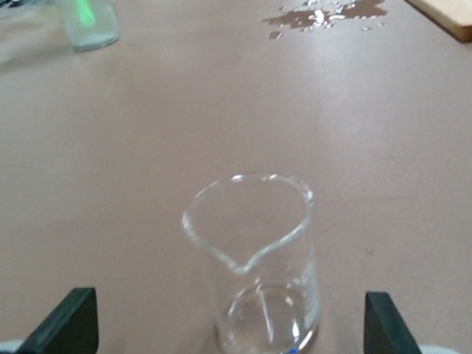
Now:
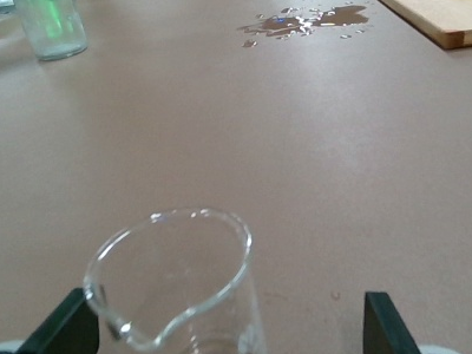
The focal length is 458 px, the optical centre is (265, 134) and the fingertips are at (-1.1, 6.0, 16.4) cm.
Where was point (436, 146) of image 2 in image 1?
[452, 130]
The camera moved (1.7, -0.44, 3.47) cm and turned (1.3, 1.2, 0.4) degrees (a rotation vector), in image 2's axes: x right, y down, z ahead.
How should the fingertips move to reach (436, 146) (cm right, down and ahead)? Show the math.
In image 1: (452, 130)
Lens distortion: small
Corrected for the turn = (452, 130) rotated by (-1.3, -1.2, -0.4) degrees = (441, 139)
Parallax in y = 139 − 146 = -7 px, too small to triangulate
Depth ≈ 27.4 cm
Right of the camera = (x − centre x) × depth / focal length = (436 − 265) × 27.4 / 458 = 10.2 cm
Down from the camera = (y − centre y) × depth / focal length = (146 − 134) × 27.4 / 458 = 0.7 cm
From the fingertips = (right, down, depth) − fingertips = (10.2, 0.7, 27.4) − (-1.1, 6.0, 16.4) = (11.3, -5.3, 11.0) cm
Between the fingers? no
